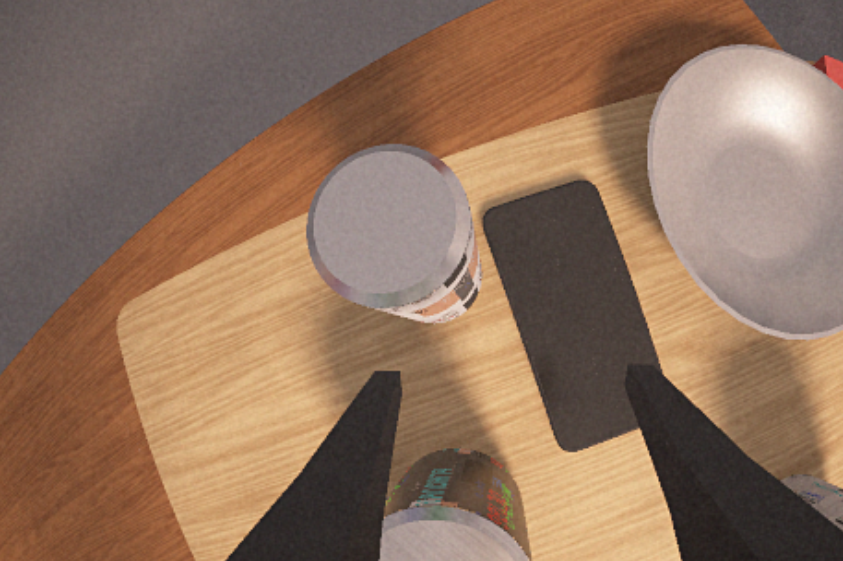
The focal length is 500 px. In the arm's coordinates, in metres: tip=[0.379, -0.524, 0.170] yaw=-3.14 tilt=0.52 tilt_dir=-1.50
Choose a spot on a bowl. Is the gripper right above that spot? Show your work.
Bowl: at (773, 190)
Where the gripper would land: (505, 359)
Offset right in the image ≈ 0.174 m
Offset up in the image ≈ 0.102 m
Image right, in the arm's axes = (cos(yaw), sin(yaw)) = (cos(-3.14), sin(-3.14)) = (-1.000, -0.002)
Image up, in the arm's axes = (-sin(yaw), cos(yaw)) = (0.002, -1.000)
Move = offset right × image right + offset up × image up = 0.174 × (-1.000, -0.002) + 0.102 × (0.002, -1.000) = (-0.174, -0.102) m
Goal = tip + move = (0.379, -0.524) + (-0.174, -0.102) = (0.205, -0.626) m
Distance to move = √((-0.174)² + (-0.102)²) = 0.202 m
Lined up (within 0.02 m)? 0.202 ≥ 0.02, so no
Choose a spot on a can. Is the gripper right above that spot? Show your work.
Can: at (395, 235)
Where the gripper would land: (505, 359)
Offset right in the image ≈ -0.034 m
Offset up in the image ≈ 0.043 m
Image right, in the arm's axes = (cos(yaw), sin(yaw)) = (cos(-3.14), sin(-3.14)) = (-1.000, -0.002)
Image up, in the arm's axes = (-sin(yaw), cos(yaw)) = (0.002, -1.000)
Move = offset right × image right + offset up × image up = -0.034 × (-1.000, -0.002) + 0.043 × (0.002, -1.000) = (0.034, -0.043) m
Goal = tip + move = (0.379, -0.524) + (0.034, -0.043) = (0.413, -0.567) m
Distance to move = √(0.034² + (-0.043)²) = 0.055 m
Lined up (within 0.02 m)? 0.055 ≥ 0.02, so no
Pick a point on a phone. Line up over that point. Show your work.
Phone: at (572, 309)
Where the gripper would land: (505, 359)
Offset right in the image ≈ 0.038 m
Offset up in the image ≈ 0.027 m
Image right, in the arm's axes = (cos(yaw), sin(yaw)) = (cos(-3.14), sin(-3.14)) = (-1.000, -0.002)
Image up, in the arm's axes = (-sin(yaw), cos(yaw)) = (0.002, -1.000)
Move = offset right × image right + offset up × image up = 0.038 × (-1.000, -0.002) + 0.027 × (0.002, -1.000) = (-0.038, -0.027) m
Goal = tip + move = (0.379, -0.524) + (-0.038, -0.027) = (0.341, -0.551) m
Distance to move = √((-0.038)² + (-0.027)²) = 0.047 m
Already lined up (within 0.02 m)? 0.047 ≥ 0.02, so no
